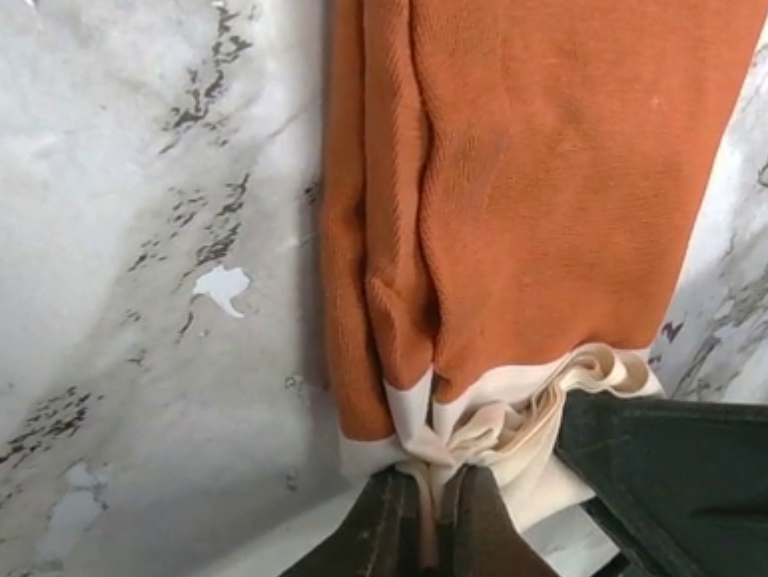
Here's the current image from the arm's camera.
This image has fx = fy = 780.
In the pointing direction, the distance still to close between the jaws and the orange cloth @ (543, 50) is 3.5 centimetres.
In the left-right direction, the orange cloth is displaced from the claw by 1.8 centimetres right.
